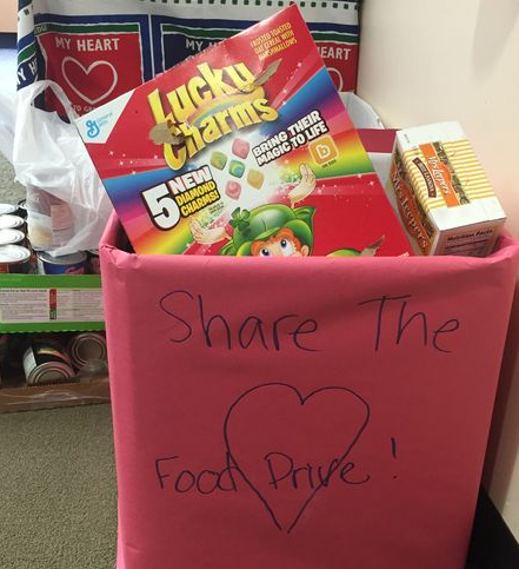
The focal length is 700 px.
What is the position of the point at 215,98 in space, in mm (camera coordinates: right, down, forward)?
(-51, -217, 816)

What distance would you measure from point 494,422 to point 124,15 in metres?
0.93

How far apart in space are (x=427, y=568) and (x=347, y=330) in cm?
38

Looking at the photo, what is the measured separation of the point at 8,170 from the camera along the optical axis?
234 cm

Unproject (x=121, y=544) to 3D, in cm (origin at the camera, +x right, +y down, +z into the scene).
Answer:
(-18, 34, 92)

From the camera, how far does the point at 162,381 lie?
0.77m

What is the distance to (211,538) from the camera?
88 centimetres

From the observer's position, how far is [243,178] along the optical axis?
810 mm

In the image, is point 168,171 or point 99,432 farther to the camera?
point 99,432

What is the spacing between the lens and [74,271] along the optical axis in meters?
1.24

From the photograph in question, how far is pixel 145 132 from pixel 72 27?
583 millimetres

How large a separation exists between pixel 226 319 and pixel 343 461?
0.24 metres

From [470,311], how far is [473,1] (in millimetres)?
429

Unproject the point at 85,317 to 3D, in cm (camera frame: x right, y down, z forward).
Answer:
(-31, 6, 126)

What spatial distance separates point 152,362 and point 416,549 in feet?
1.41

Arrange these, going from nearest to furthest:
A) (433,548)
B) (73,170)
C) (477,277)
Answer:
(477,277), (433,548), (73,170)

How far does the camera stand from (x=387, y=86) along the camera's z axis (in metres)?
1.24

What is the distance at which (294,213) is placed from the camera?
0.82 m

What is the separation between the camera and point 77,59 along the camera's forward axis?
4.21 feet

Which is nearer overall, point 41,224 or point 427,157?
point 427,157

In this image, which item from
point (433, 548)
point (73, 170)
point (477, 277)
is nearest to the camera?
point (477, 277)

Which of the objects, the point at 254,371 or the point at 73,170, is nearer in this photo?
the point at 254,371

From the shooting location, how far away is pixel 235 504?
2.81 ft
